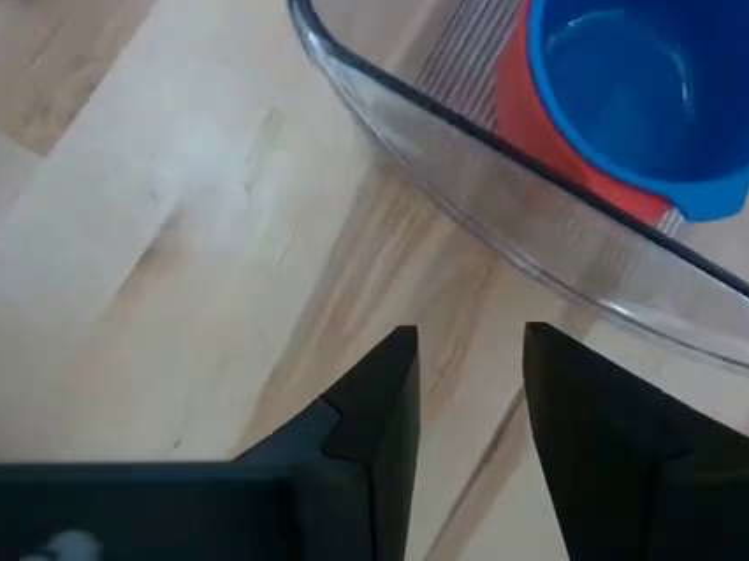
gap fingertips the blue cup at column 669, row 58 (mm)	145
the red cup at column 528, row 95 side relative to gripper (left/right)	right
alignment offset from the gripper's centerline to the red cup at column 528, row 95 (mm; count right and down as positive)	(20, -42)
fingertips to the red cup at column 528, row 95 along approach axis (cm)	7
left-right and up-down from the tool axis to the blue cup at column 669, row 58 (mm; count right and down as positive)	(77, -51)
